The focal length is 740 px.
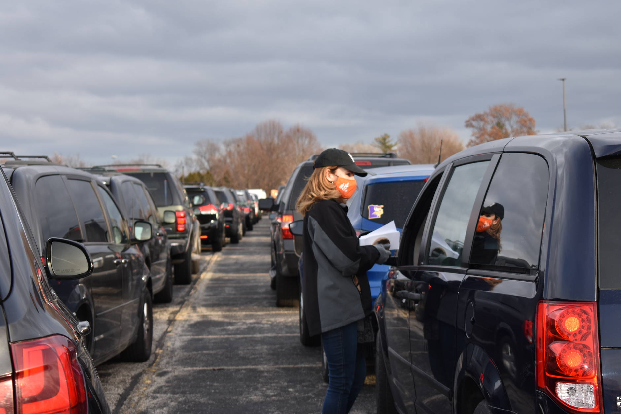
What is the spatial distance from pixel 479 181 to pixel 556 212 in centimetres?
87

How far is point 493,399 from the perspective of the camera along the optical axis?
257 centimetres

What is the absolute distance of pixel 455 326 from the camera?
3025mm

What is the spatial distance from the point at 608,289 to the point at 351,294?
199 cm

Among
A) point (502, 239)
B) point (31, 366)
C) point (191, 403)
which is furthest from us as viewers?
point (191, 403)

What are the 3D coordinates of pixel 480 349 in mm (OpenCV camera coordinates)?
(623, 522, 2717)

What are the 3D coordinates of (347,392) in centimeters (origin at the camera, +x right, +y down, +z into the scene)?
(21, 103, 414)

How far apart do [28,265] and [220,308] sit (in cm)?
817

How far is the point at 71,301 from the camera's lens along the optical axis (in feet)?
15.9

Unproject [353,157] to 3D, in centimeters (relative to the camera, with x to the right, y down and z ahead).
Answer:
(57, -66, 982)

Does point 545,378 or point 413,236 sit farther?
point 413,236

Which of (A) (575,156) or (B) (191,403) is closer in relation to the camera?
(A) (575,156)

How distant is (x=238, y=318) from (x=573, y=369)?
24.7 feet

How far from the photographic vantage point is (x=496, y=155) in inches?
123

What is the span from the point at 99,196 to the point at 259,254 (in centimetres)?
1325

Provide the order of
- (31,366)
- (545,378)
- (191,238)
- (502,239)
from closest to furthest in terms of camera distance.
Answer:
(31,366)
(545,378)
(502,239)
(191,238)

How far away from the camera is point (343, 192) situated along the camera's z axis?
14.0 ft

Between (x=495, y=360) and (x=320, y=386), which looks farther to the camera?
(x=320, y=386)

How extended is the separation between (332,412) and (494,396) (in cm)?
175

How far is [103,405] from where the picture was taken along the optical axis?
7.84 feet

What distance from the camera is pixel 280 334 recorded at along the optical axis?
8.41 m

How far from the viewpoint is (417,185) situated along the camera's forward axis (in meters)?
6.29

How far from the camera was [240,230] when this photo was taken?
2583 cm
